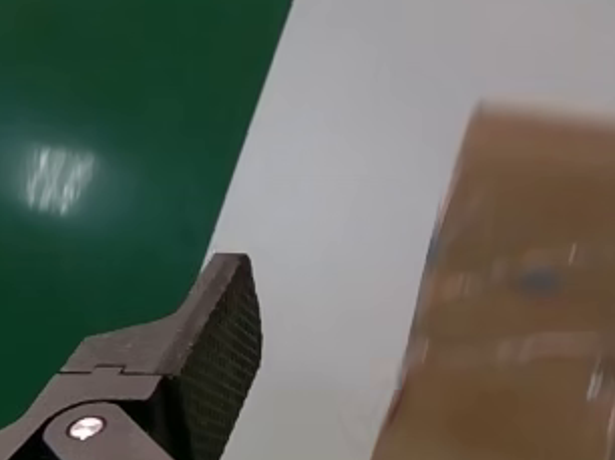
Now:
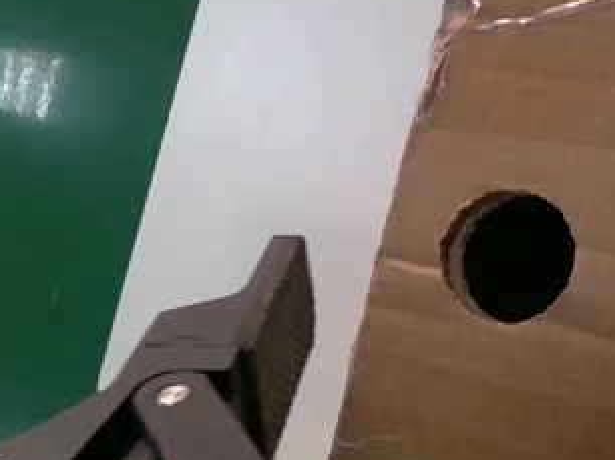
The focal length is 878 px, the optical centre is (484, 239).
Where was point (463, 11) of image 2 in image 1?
[422, 342]
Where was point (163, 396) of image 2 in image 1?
on the gripper
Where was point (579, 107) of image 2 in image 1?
[501, 427]
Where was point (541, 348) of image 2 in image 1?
out of view
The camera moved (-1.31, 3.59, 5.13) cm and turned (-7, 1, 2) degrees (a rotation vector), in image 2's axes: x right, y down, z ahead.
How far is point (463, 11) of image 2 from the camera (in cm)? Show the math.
Match in image 1: (422, 342)
Lens distortion: small
Corrected for the turn = (422, 342) rotated by (7, -1, -2) degrees = (409, 237)
Shift in y = 237 - 11 = 226 px
Pixels from centre = 237 - 239 = -2 px
Depth = (focal length * move down - pixels from centre * move ahead) / shift = (878 * 3.59 - (-2) * 5.13) / 226 = (3152.02 - (-10.26)) / 226 = 3162.28 / 226 = 14.0 cm
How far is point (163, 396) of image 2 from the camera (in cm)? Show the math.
Match in image 1: it moves with the camera, so can't triangulate
Depth by eye ≈ 11.1 cm
